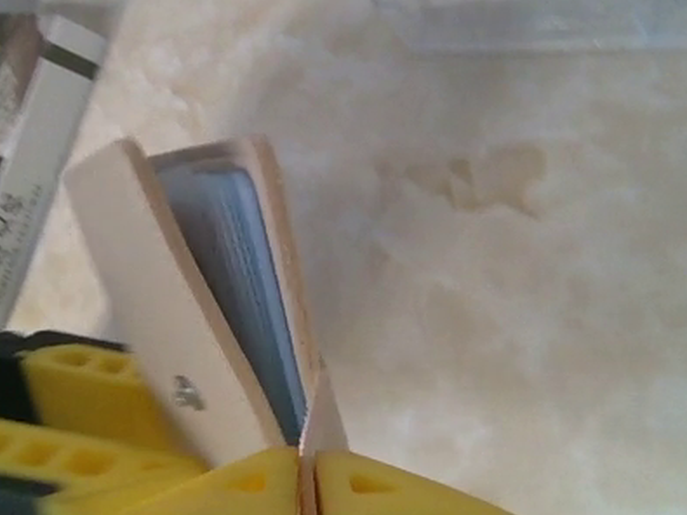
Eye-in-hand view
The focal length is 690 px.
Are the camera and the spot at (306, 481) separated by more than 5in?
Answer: No
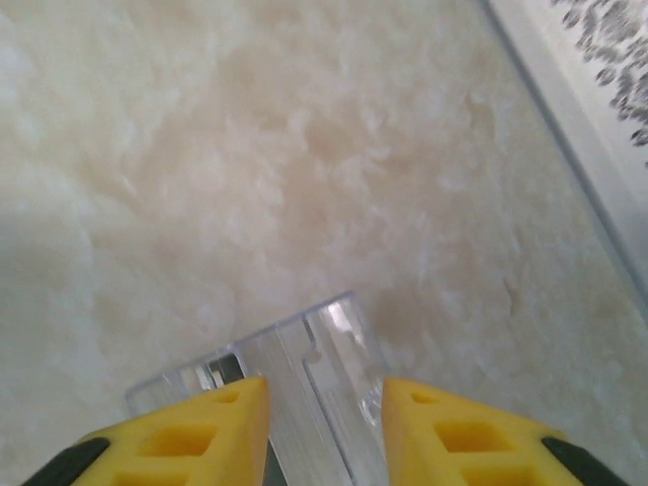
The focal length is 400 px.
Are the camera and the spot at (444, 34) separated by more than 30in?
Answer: No
